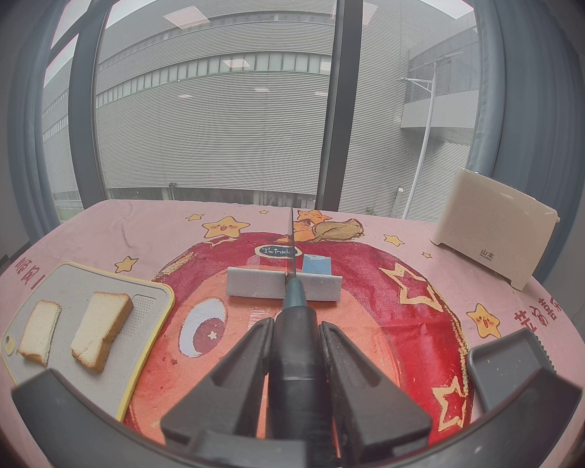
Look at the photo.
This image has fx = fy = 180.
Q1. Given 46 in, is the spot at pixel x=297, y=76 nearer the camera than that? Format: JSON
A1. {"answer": true}

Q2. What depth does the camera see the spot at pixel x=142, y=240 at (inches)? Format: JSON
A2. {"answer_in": 9.8}

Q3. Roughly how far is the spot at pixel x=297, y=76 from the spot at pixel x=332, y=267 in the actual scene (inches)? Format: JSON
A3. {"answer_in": 29.7}

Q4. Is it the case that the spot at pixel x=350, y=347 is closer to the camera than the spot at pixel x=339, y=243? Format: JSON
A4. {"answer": true}

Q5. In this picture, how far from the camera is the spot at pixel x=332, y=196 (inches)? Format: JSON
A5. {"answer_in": 25.8}

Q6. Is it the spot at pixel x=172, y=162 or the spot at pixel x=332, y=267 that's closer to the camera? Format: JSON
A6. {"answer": "spot at pixel x=332, y=267"}

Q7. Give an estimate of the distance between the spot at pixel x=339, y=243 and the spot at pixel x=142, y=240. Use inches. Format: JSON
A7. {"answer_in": 13.0}

